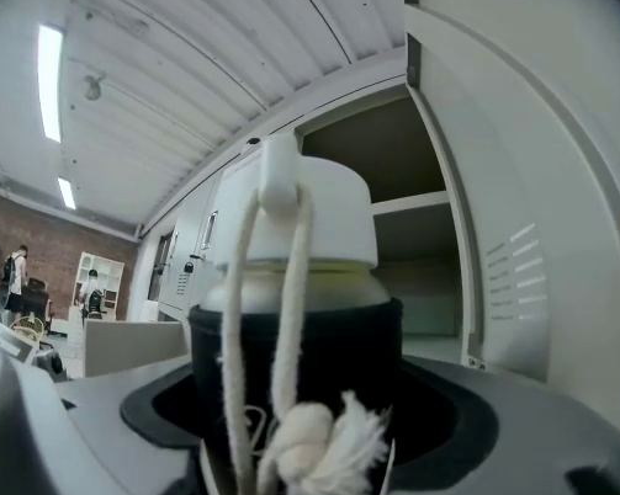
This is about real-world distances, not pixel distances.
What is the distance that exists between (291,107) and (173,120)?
1.139 metres

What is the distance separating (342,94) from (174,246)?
127.9cm

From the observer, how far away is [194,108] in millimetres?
1229

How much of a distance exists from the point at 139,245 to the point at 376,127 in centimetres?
511.6

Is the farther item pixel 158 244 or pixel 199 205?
pixel 158 244

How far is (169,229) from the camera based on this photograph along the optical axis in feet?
10.118

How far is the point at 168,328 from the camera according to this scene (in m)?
0.358

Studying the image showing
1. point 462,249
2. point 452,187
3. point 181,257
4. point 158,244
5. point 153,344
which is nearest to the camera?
point 462,249

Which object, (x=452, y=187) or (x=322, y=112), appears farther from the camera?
(x=322, y=112)

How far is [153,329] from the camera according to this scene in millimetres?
315

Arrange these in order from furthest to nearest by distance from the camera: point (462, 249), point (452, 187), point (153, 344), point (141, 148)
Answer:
point (141, 148) → point (153, 344) → point (452, 187) → point (462, 249)

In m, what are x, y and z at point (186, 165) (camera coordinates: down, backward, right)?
(-1.014, -1.892, -1.456)

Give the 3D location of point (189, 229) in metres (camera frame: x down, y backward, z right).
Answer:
(-0.065, -0.545, -0.397)

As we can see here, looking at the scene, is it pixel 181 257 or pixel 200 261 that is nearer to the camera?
pixel 200 261

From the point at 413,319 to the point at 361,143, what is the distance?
0.491 meters

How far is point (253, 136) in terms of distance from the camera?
53.30 inches

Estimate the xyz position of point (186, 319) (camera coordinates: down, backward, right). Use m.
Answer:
(0.180, -0.395, -0.314)

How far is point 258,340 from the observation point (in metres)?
0.060

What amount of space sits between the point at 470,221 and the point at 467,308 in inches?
3.39

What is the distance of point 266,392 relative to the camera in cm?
5.6

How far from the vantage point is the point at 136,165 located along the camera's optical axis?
5.634ft

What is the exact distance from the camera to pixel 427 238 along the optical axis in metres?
0.337

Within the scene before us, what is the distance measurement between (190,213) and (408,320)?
2.628ft
